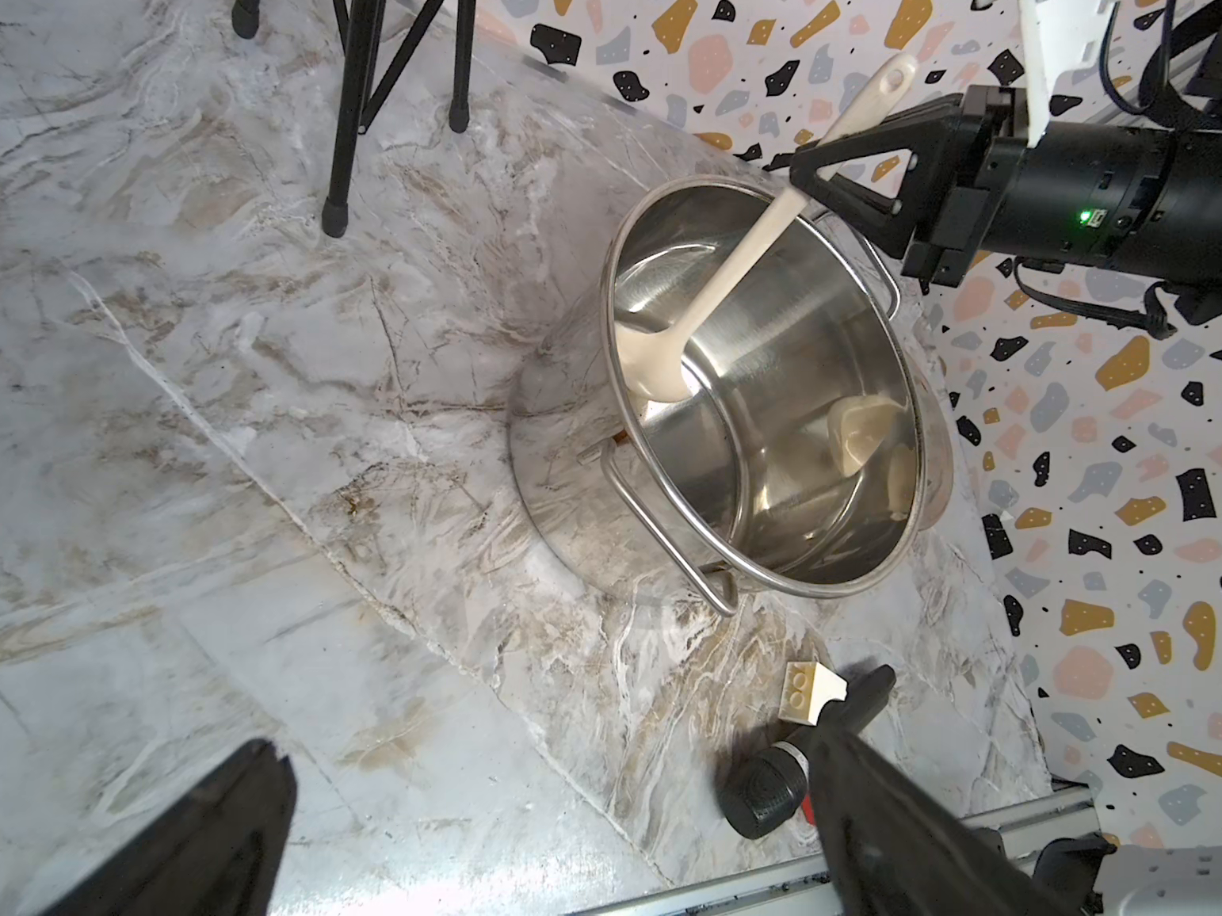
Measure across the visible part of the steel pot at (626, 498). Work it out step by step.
True size: about 23.0 cm
Edges: (675, 181), (737, 574)
Size in the image = sqrt((737 - 675)^2 + (574 - 181)^2) = 398 px
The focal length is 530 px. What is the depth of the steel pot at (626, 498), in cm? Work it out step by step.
Depth = focal length * true size / size in the image = 530 * 23.0 / 398 = 30.6 cm
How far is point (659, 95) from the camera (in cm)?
64.1
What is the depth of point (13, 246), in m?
0.313
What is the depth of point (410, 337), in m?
0.410
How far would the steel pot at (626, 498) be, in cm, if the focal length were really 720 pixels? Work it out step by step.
Depth = focal length * true size / size in the image = 720 * 23.0 / 398 = 41.6 cm
